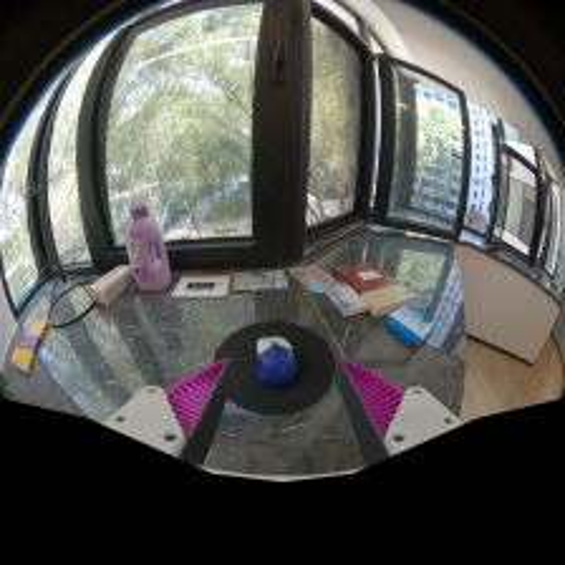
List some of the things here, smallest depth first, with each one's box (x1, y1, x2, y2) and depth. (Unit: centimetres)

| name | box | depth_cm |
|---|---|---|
| blue computer mouse | [257, 335, 298, 386] | 33.3 |
| round black mouse pad | [214, 320, 335, 416] | 39.5 |
| blue box | [386, 305, 434, 346] | 44.0 |
| white box | [88, 265, 134, 305] | 47.4 |
| purple detergent bottle | [126, 194, 172, 290] | 49.4 |
| white box | [325, 285, 368, 318] | 52.4 |
| red book | [333, 262, 399, 295] | 60.4 |

